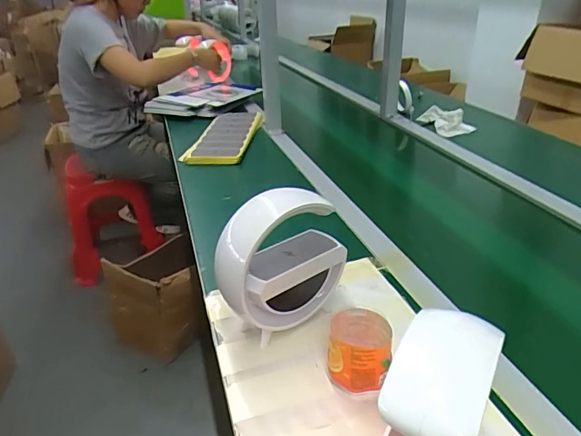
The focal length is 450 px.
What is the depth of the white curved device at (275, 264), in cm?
49.6
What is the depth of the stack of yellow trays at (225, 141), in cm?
113.5
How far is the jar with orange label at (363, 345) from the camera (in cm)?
44.6
